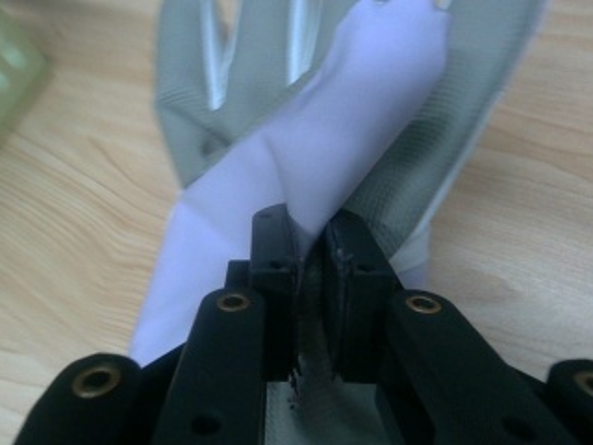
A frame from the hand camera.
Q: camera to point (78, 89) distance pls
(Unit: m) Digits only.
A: 0.206
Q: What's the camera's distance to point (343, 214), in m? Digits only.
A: 0.106
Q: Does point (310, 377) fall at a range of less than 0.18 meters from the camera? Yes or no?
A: yes
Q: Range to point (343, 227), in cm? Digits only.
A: 9.6
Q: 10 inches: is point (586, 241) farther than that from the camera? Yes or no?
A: no
